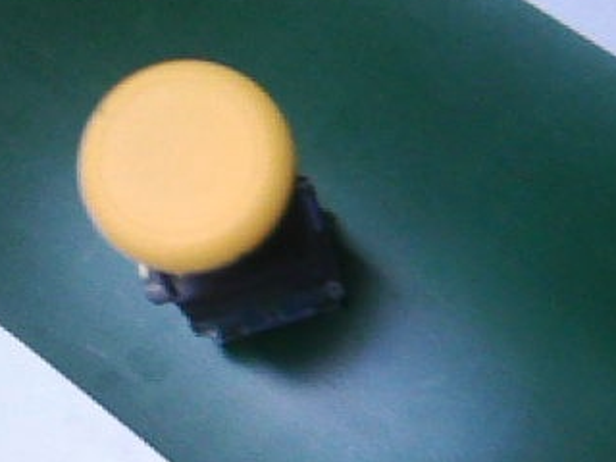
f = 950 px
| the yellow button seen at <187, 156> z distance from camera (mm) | 157 |
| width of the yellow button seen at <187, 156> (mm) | 36 |
